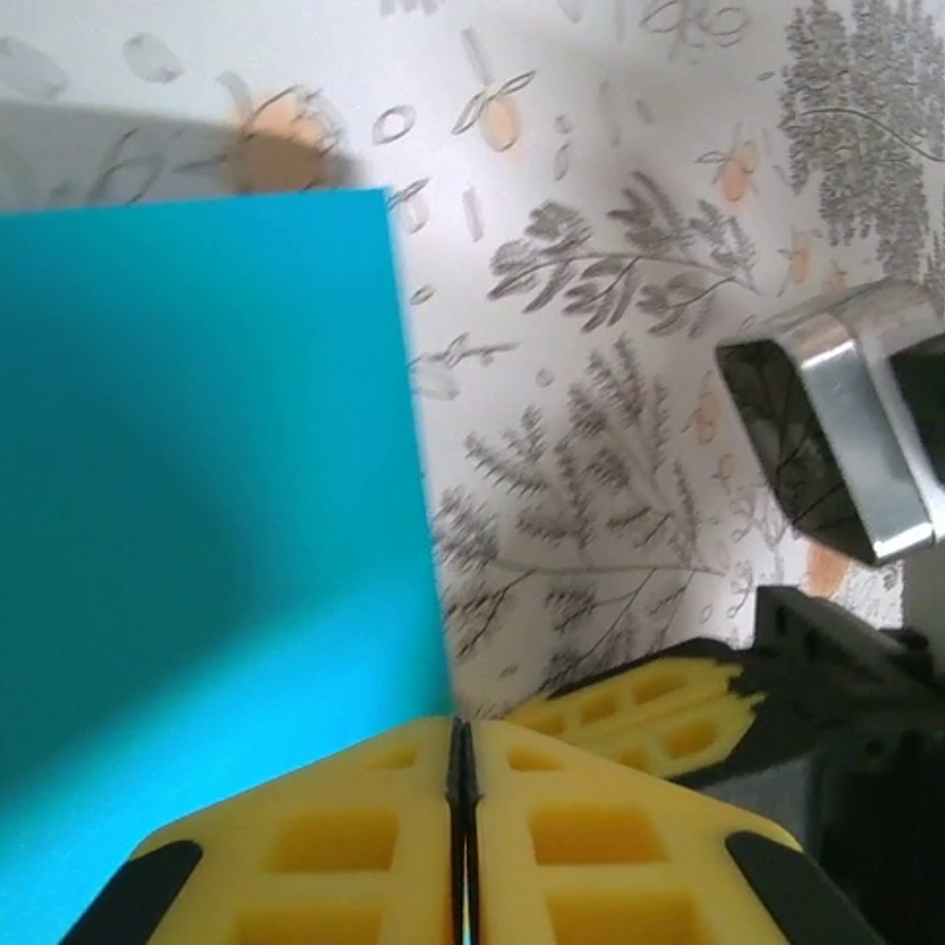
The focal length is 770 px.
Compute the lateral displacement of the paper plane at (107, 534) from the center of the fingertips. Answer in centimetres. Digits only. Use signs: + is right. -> -4.4
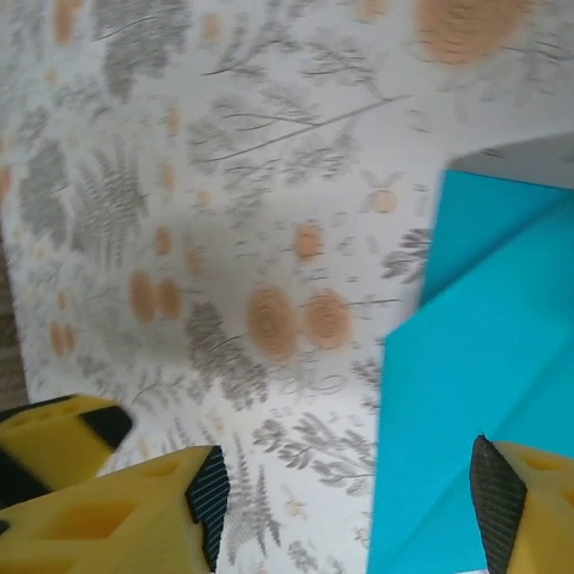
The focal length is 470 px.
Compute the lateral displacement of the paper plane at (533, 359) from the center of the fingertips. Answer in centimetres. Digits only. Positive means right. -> 6.4
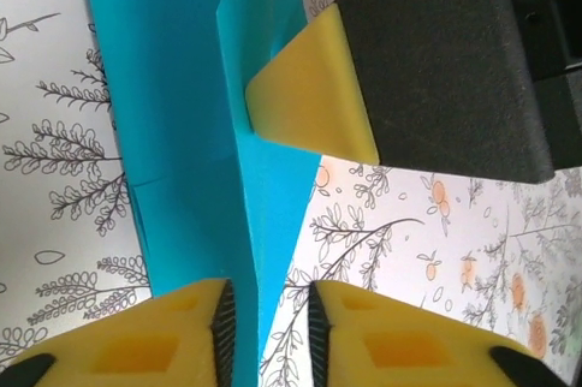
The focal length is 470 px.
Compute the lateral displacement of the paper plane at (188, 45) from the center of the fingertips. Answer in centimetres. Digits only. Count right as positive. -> -2.6
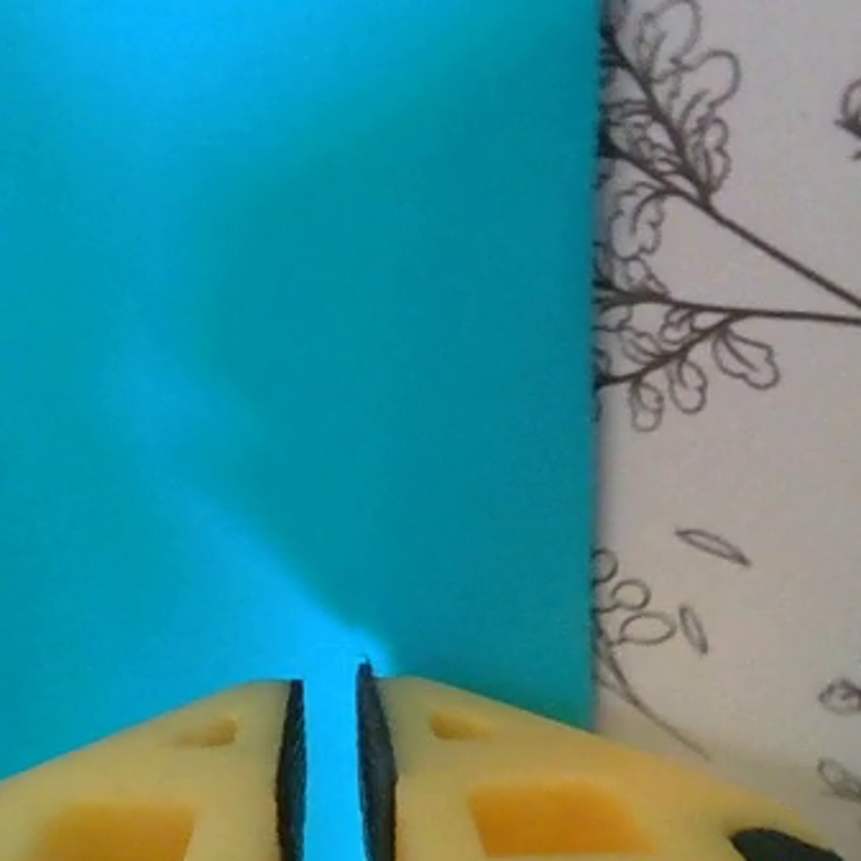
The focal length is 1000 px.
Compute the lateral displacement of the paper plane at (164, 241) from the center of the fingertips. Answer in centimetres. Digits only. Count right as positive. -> -1.5
